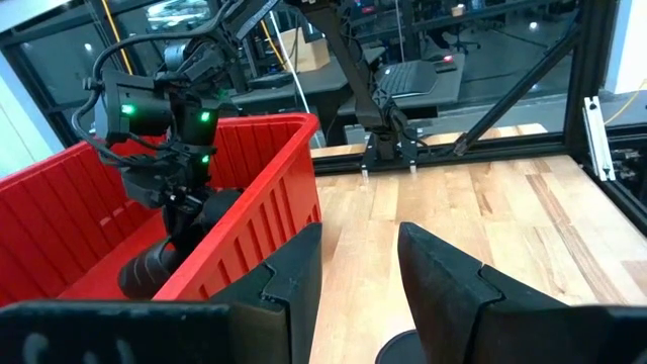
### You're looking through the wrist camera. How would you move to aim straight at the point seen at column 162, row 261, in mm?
238 mm to the left, 197 mm down.

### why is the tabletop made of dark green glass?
it isn't, it's light wood

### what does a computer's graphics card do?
it handles the work of drawing images and video for the screen.

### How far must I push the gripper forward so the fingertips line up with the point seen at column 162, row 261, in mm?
290 mm.

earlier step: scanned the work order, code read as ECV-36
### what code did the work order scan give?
ECV-36

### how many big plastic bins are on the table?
there's one big plastic bin.

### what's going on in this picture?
a black robot arm with green lights reaches into a red plastic bin beside a light wooden work surface, with black gripper fingers in the foreground.

